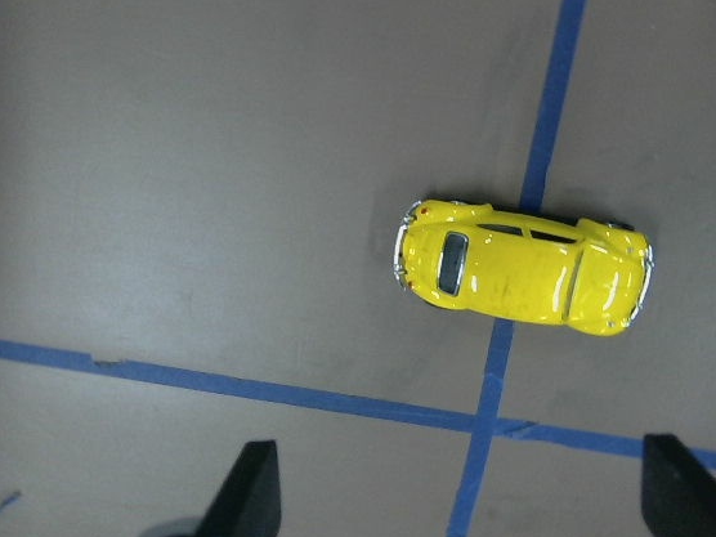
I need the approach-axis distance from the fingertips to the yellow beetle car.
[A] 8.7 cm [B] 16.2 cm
A
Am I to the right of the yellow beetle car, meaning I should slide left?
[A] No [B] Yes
A
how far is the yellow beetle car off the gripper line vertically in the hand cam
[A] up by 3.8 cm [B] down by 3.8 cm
A
